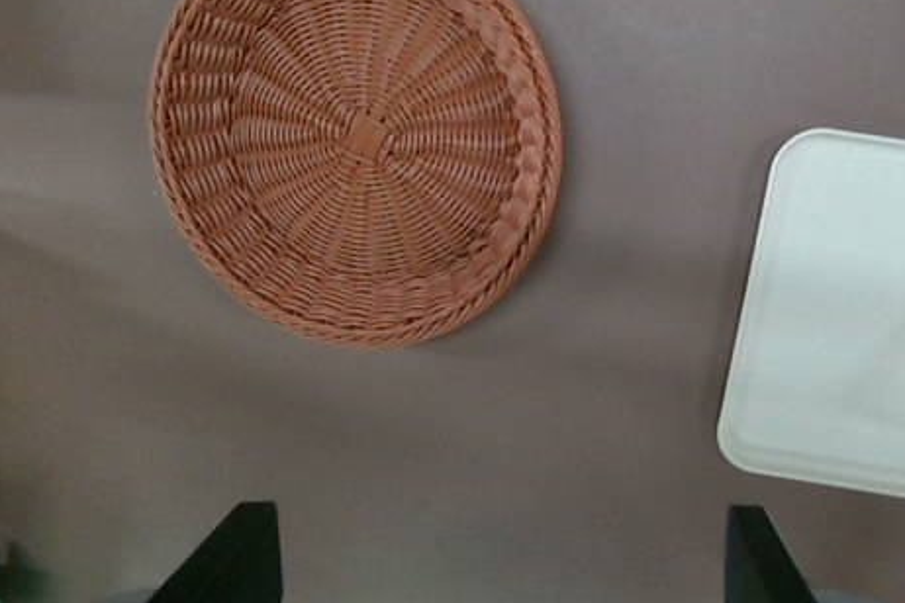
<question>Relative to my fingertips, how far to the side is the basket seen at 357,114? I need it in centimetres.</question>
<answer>left by 13.5 cm</answer>
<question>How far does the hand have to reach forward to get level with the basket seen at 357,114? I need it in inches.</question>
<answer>approximately 15.9 in</answer>
